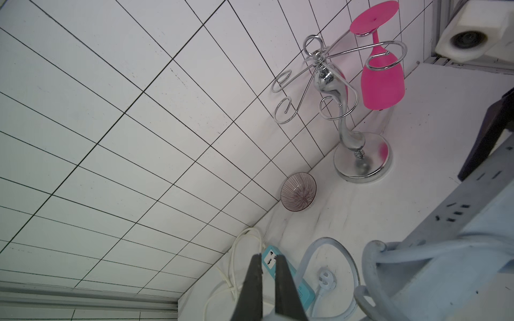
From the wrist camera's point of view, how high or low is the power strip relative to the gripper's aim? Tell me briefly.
32cm down in the wrist view.
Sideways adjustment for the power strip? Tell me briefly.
Just about 9cm right.
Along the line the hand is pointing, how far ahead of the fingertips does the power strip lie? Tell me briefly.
Looks like 16cm.
